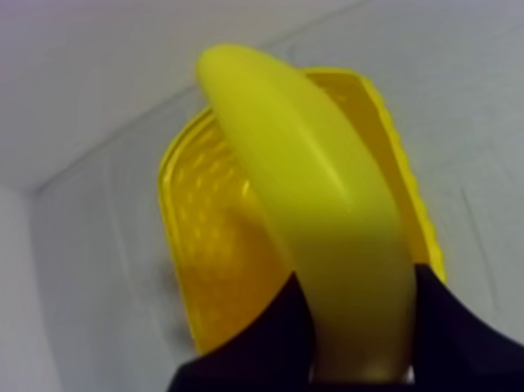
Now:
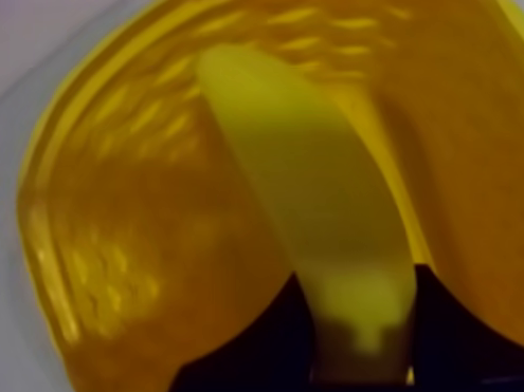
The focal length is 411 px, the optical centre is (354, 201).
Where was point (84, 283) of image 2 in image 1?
[184, 216]
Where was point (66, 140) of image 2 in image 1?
[187, 147]
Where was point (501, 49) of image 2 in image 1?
[373, 110]
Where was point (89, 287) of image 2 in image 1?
[186, 219]
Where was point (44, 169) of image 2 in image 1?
[175, 159]
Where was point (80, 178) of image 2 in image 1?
[189, 167]
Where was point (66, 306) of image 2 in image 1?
[175, 222]
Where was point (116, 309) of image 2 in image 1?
[197, 234]
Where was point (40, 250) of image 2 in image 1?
[167, 195]
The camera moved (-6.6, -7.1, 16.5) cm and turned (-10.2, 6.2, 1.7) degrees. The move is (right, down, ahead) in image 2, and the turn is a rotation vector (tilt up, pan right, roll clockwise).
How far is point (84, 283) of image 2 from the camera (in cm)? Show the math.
In image 1: (184, 216)
Lens distortion: too large to triangulate
Depth by eye: about 13.6 cm
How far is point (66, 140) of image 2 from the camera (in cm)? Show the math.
In image 1: (187, 147)
Lens distortion: too large to triangulate
Depth by eye: about 12.2 cm
